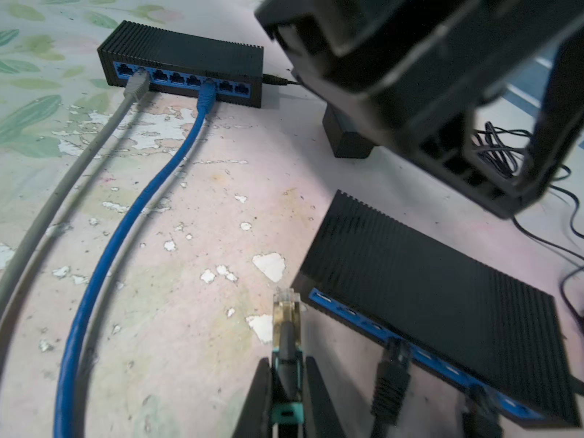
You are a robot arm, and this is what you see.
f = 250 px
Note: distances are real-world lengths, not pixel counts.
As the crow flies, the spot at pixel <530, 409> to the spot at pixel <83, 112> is 33.8cm.
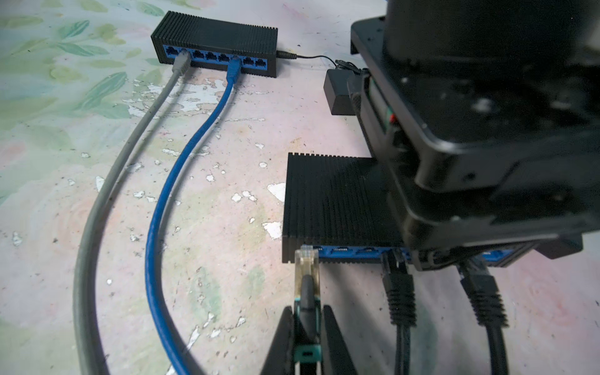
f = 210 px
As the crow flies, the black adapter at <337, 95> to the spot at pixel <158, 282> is 22.9cm.
